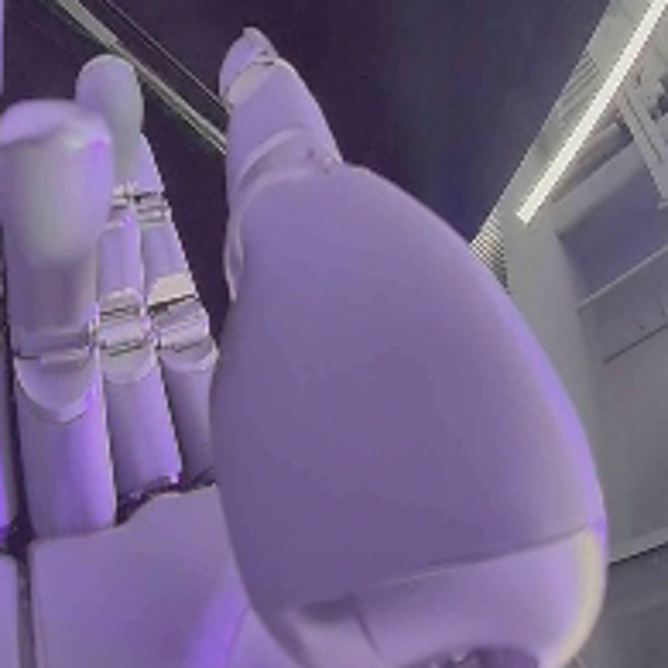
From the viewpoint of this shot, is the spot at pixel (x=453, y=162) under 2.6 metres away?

yes

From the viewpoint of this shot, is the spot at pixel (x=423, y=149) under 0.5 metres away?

no

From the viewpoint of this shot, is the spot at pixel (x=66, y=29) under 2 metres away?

yes

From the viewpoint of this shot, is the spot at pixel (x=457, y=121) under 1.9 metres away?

yes

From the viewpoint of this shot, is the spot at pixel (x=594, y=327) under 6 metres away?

yes

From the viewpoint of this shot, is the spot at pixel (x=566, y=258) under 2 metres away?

no

